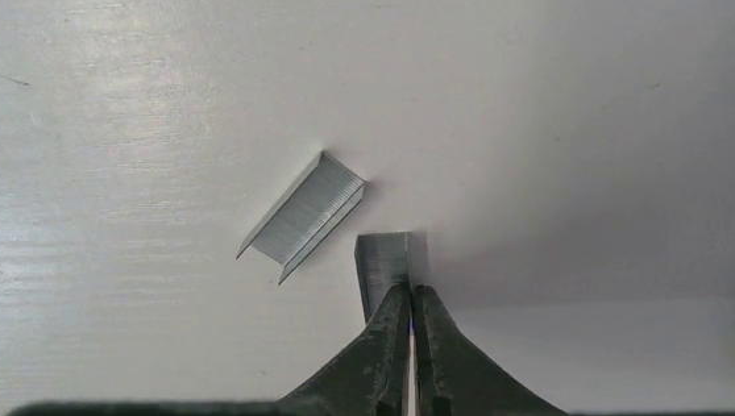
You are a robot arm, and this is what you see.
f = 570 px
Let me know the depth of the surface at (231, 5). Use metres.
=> about 0.113 metres
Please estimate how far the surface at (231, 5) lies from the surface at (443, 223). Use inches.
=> about 2.6 inches
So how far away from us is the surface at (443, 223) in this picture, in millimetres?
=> about 137 millimetres
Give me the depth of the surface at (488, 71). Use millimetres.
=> about 116 millimetres
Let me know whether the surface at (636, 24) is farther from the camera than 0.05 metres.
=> yes
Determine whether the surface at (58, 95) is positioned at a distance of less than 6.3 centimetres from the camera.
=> no
